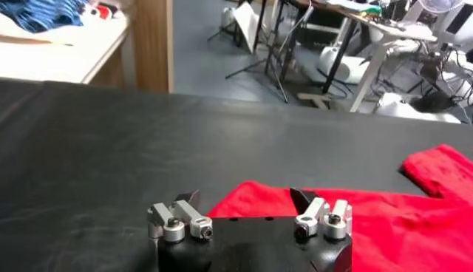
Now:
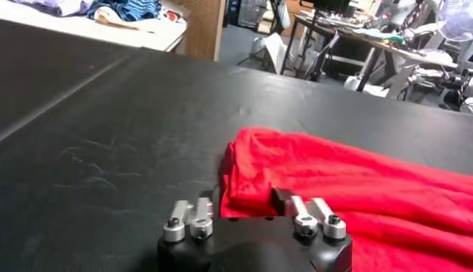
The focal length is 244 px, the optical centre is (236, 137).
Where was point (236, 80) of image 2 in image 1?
[180, 126]
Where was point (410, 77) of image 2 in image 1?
[388, 51]
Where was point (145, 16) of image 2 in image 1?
[59, 21]
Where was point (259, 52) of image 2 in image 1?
[229, 25]
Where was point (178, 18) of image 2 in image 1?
[113, 12]
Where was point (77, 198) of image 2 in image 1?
out of view
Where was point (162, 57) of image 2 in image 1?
[74, 97]
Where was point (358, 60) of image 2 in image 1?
[333, 27]
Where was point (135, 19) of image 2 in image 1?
[44, 27]
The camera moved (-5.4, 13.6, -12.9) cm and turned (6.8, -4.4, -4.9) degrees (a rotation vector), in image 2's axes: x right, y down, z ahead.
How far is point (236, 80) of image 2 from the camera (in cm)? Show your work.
Match in image 1: (180, 126)
Lens distortion: small
Corrected for the turn = (180, 126) rotated by (-6.8, 4.4, 4.9) degrees = (199, 151)
Shift in y = 151 - 80 = 71 px
Pixels from centre = 151 - 137 = 14 px
Depth = (focal length · move down - pixels from centre · move ahead) / shift = (244 · 13.6 - 14 · (-12.9)) / 71 = (3318.4 - (-180.6)) / 71 = 3499 / 71 = 49.3 cm
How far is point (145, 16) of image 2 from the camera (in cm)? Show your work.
Match in image 1: (59, 21)
Lens distortion: small
Corrected for the turn = (59, 21) rotated by (-6.8, 4.4, 4.9) degrees = (102, 47)
Shift in x = 102 - 145 = -43 px
Pixels from centre = 102 - 236 = -134 px
Depth = (focal length · move right - pixels from centre · move ahead) / shift = (244 · (-5.4) - (-134) · (-12.9)) / (-43) = (-1317.6 - 1728.6) / (-43) = -3046.2 / (-43) = 70.8 cm
